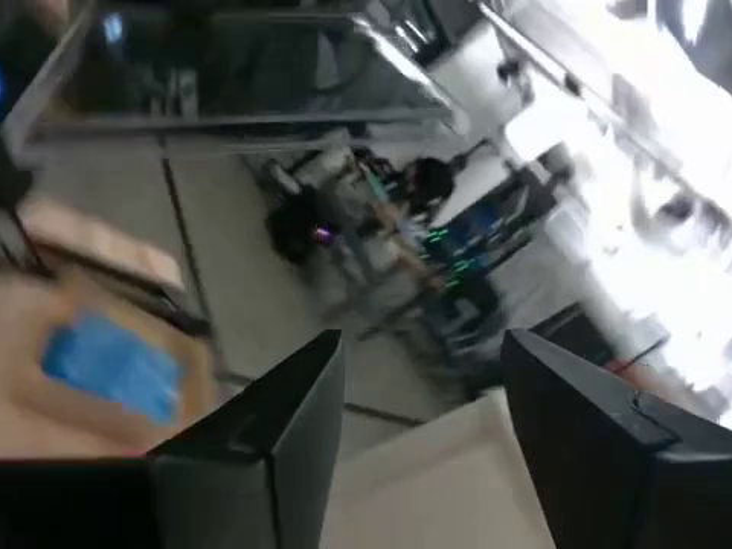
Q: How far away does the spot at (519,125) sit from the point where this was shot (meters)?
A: 4.56 m
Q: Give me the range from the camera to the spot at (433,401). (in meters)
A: 4.36 m
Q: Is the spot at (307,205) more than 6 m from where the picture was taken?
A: no
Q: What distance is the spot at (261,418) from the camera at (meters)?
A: 0.07 m
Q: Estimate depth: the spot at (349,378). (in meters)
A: 3.35 m
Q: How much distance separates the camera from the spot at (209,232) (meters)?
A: 3.18 m
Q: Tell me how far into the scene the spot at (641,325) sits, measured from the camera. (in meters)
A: 4.04 m
